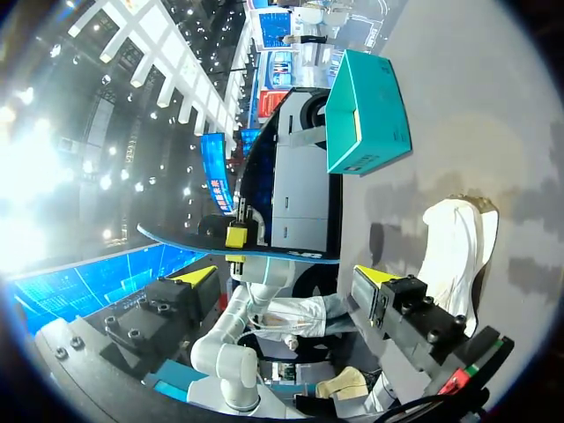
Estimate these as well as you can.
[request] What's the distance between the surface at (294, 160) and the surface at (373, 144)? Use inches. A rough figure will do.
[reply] 92 inches.
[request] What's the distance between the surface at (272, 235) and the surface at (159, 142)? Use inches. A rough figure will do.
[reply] 196 inches.
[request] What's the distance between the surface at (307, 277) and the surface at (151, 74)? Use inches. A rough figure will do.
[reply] 276 inches.
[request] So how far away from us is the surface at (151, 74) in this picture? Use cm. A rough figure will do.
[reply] 368 centimeters.
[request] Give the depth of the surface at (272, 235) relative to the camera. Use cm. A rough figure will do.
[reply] 266 centimeters.
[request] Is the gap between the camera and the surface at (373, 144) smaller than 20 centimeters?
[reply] No.
